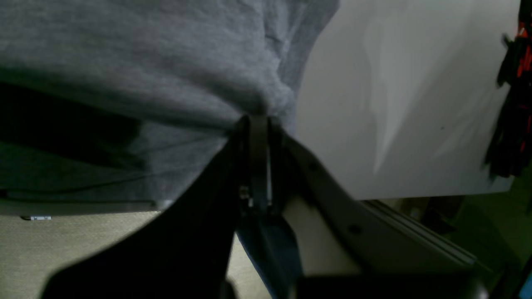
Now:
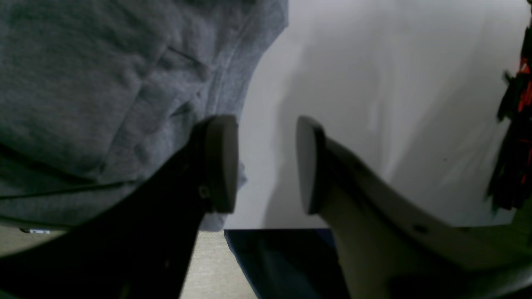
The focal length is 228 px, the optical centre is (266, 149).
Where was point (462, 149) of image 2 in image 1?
[460, 117]
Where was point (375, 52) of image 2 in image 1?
[368, 15]
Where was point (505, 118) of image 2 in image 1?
[505, 83]
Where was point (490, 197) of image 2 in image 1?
[487, 165]
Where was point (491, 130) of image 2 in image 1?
[490, 96]
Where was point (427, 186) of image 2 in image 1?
[424, 156]
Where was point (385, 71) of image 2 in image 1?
[380, 36]
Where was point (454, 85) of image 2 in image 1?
[453, 49]
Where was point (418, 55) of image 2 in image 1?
[415, 18]
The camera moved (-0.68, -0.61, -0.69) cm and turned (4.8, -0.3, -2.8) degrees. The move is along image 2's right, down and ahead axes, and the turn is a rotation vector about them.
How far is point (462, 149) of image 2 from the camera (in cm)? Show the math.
Match in image 1: (460, 117)
Lens distortion: small
Without the rotation = (460, 117) rotated by (-4.8, 0.3, 2.8) degrees = (462, 146)
Shift in y = 146 − 149 = -3 px, too small to triangulate
Depth ≈ 39.6 cm
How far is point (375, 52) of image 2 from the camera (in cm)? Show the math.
Match in image 1: (368, 15)
Lens distortion: small
Without the rotation = (368, 15) rotated by (-4.8, 0.3, 2.8) degrees = (371, 44)
Shift in y = 44 − 52 = -8 px, too small to triangulate
Depth ≈ 25.2 cm
